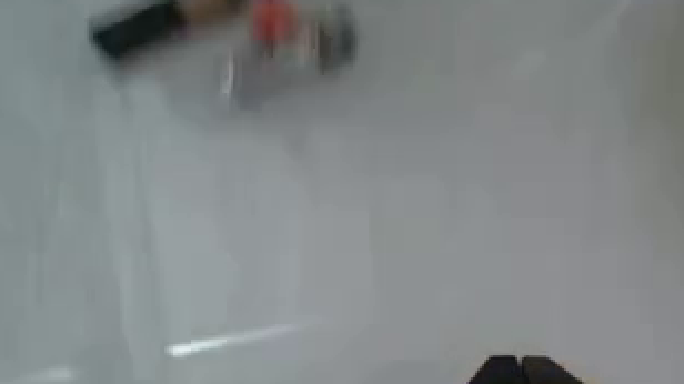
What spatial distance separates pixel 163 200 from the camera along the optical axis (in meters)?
0.257

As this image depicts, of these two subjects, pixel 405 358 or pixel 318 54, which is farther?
pixel 318 54

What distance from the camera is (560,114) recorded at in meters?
0.252

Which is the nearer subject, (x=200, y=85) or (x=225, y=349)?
(x=225, y=349)

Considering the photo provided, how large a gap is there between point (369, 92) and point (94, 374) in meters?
0.132

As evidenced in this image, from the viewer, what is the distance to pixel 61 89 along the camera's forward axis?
0.894ft

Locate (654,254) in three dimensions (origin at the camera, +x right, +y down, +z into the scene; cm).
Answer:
(10.7, 2.1, 23.5)

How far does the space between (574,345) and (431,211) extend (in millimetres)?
66

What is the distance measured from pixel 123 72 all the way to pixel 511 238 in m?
0.149

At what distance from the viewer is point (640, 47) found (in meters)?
0.257

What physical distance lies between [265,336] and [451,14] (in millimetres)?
133

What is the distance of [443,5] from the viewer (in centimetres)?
26.8

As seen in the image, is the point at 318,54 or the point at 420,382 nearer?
the point at 420,382

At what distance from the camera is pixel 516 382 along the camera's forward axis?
0.090 m

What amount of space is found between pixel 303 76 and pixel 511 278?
0.330 feet

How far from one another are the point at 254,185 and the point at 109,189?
0.049m

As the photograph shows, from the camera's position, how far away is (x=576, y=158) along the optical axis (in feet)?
0.811

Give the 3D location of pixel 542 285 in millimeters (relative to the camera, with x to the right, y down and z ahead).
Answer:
(68, 31, 236)

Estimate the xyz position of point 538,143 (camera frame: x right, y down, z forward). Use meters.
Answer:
(0.070, -0.017, 0.250)

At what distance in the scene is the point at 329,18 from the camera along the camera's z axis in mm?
259

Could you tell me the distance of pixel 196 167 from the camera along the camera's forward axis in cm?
25.9
